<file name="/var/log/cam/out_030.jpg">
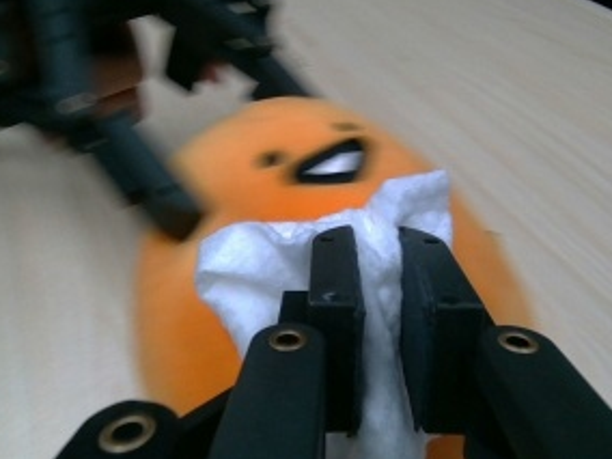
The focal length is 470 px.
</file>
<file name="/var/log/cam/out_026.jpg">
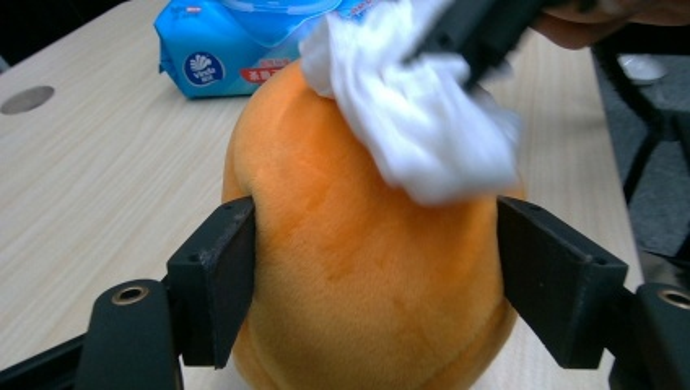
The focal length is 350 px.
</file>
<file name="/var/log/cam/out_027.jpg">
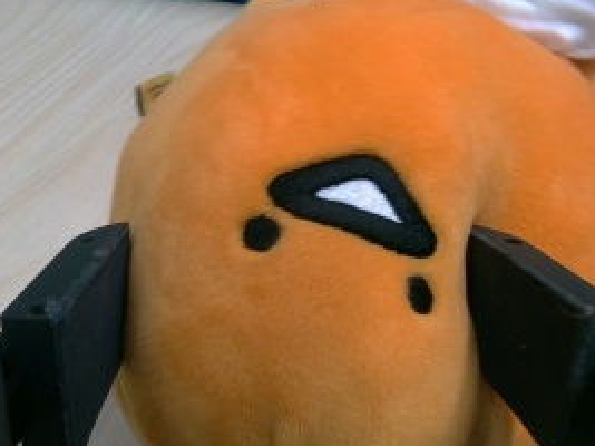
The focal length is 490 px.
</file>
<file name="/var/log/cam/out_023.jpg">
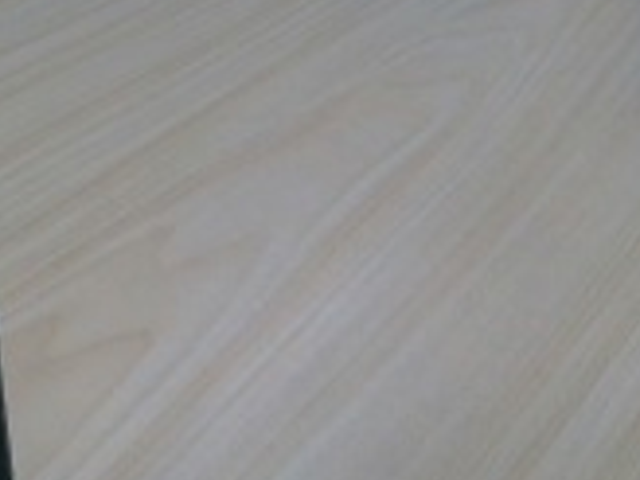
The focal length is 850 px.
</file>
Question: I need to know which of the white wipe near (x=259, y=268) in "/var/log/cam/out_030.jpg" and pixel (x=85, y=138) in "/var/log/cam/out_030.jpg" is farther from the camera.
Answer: pixel (x=85, y=138) in "/var/log/cam/out_030.jpg"

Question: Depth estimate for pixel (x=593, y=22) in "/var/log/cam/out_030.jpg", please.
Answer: roughly 44 cm

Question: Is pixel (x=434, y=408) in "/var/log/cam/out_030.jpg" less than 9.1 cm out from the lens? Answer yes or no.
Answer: yes

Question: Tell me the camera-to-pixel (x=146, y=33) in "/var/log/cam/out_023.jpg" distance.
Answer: roughly 30 cm

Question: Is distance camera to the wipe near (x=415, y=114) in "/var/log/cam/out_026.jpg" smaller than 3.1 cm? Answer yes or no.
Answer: no

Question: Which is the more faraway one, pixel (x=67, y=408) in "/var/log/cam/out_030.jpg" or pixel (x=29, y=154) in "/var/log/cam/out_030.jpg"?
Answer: pixel (x=29, y=154) in "/var/log/cam/out_030.jpg"

